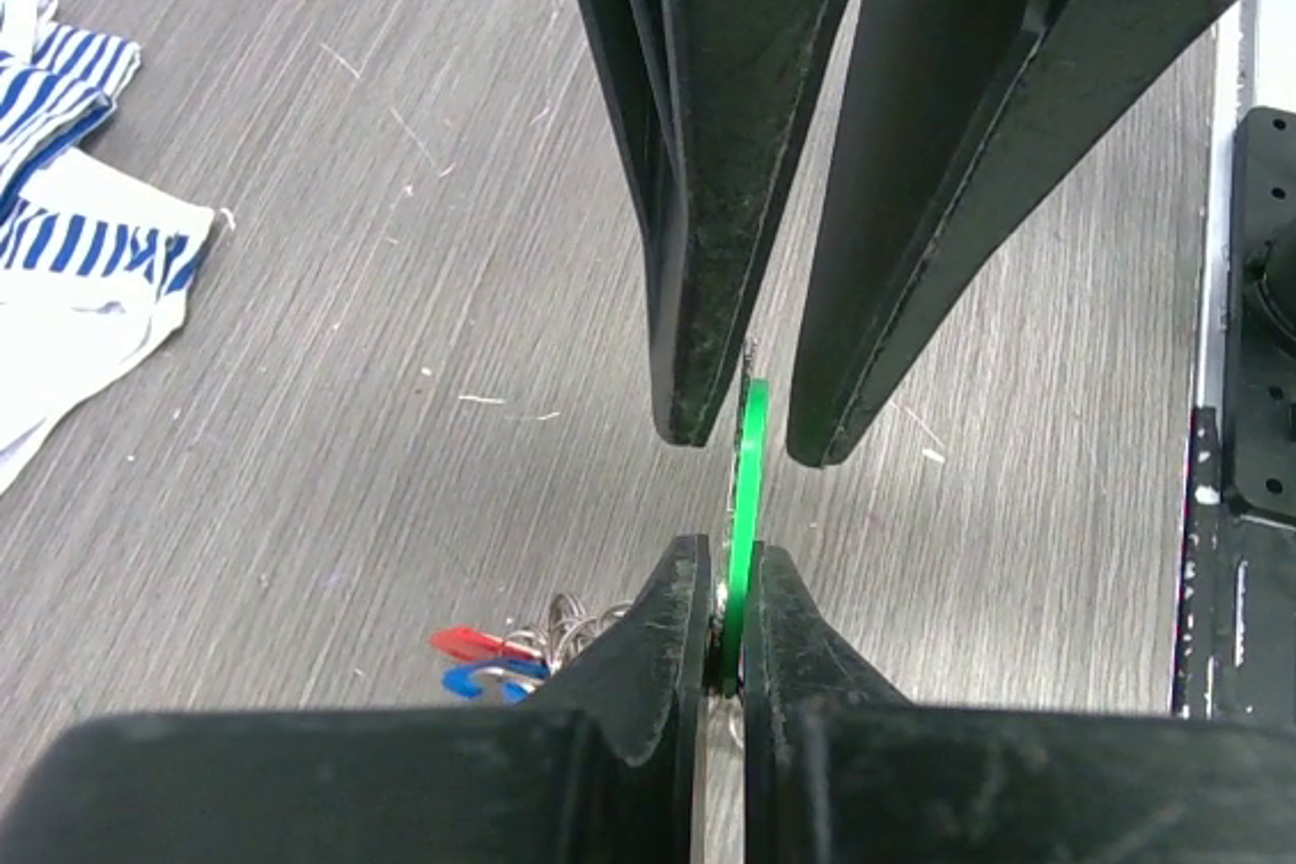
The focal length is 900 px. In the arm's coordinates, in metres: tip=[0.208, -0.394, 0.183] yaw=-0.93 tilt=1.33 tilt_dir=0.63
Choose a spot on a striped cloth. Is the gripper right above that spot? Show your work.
Striped cloth: pixel (99, 248)
Going straight down, the gripper lands at: (713, 723)
Gap right in the picture ≈ -0.236 m
Gap up in the picture ≈ 0.169 m
Picture right, in the arm's axes = (cos(yaw), sin(yaw)) = (cos(-0.93), sin(-0.93)) = (0.598, -0.802)
Picture up, in the arm's axes = (-sin(yaw), cos(yaw)) = (0.802, 0.598)
Move = gap right × picture right + gap up × picture up = -0.236 × (0.598, -0.802) + 0.169 × (0.802, 0.598) = (-0.006, 0.290) m
Target = tip + move = (0.208, -0.394) + (-0.006, 0.290) = (0.202, -0.104) m
Length of the move = √((-0.006)² + 0.290²) = 0.290 m
Lined up (within 0.02 m)? 0.290 ≥ 0.02, so no
